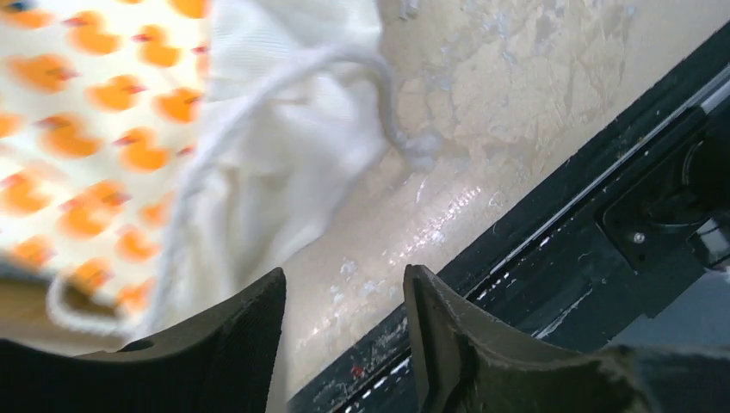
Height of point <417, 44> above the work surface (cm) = 0.0
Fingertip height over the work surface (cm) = 14.3
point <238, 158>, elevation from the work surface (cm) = 13.6
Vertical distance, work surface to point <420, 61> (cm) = 0.0
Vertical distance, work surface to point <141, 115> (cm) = 13.4
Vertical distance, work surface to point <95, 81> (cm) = 13.3
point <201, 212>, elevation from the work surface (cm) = 13.8
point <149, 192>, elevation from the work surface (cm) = 13.8
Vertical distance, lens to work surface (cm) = 28.7
